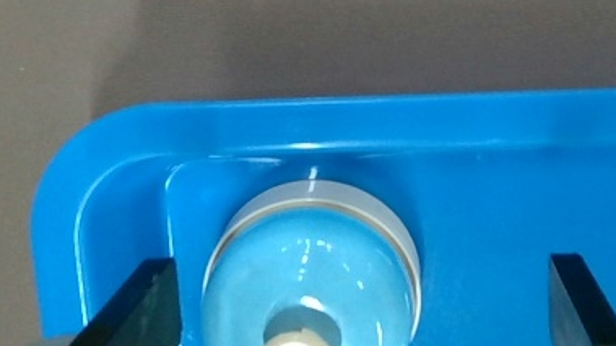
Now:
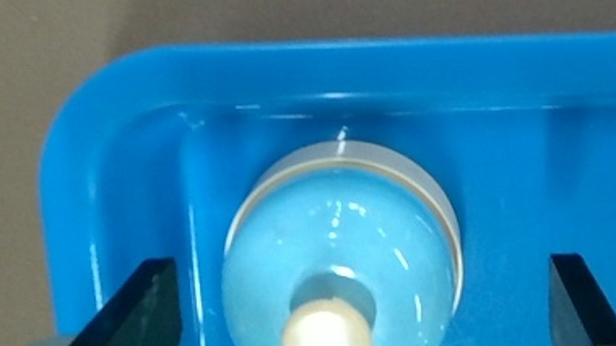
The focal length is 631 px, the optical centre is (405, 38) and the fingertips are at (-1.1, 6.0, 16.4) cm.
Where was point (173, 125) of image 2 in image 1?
[155, 169]
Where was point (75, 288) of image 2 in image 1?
[63, 318]
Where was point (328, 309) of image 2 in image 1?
[298, 340]
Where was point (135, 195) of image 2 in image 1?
[120, 234]
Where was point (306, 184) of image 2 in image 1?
[278, 223]
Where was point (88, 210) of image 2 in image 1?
[76, 249]
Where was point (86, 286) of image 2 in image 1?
[74, 313]
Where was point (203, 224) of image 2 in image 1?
[183, 256]
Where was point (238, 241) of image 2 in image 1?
[216, 274]
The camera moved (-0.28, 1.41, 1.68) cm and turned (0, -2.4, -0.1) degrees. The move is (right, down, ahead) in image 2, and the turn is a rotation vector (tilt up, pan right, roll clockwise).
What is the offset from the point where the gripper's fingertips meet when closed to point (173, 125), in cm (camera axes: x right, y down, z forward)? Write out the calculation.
In image 1: (155, 169)
Lens distortion: small
With the camera's turn undone = (155, 169) rotated by (0, 2.4, 0.1) degrees = (185, 167)
Disparity in y = 167 − 125 = 42 px
Pixels from centre = 167 − 38 = 129 px
Depth = (focal length × move down − pixels from centre × move ahead) ÷ disparity = (631 × 1.41 − 129 × 1.68) ÷ 42 = (889.71 − 216.72) ÷ 42 = 672.99 ÷ 42 = 16.0 cm
Right of the camera = (x − centre x) × depth ÷ focal length = (173 − 405) × 16.0 ÷ 631 = -5.9 cm
Down from the camera = (y − centre y) × depth ÷ focal length = (125 − 38) × 16.0 ÷ 631 = 2.2 cm
From the fingertips = (right, down, depth) − fingertips = (-5.9, 2.2, 16.0) − (-1.1, 6.0, 16.4) = (-4.8, -3.8, -0.4) cm
If I closed now, would that point be between the fingertips? no
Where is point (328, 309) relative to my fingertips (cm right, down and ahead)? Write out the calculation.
In image 1: (298, 340)
Lens distortion: small
With the camera's turn undone = (298, 340) rotated by (0, 2.4, 0.1) degrees = (324, 338)
Disparity in y = 338 − 309 = 29 px
Pixels from centre = 338 − 38 = 300 px
Depth = (focal length × move down − pixels from centre × move ahead) ÷ disparity = (631 × 1.41 − 300 × 1.68) ÷ 29 = (889.71 − 504) ÷ 29 = 385.71 ÷ 29 = 13.3 cm
Right of the camera = (x − centre x) × depth ÷ focal length = (328 − 405) × 13.3 ÷ 631 = -1.6 cm
Down from the camera = (y − centre y) × depth ÷ focal length = (309 − 38) × 13.3 ÷ 631 = 5.7 cm
From the fingertips = (right, down, depth) − fingertips = (-1.6, 5.7, 13.3) − (-1.1, 6.0, 16.4) = (-0.5, -0.3, -3.1) cm
If I closed now, would that point be between the fingertips? maybe
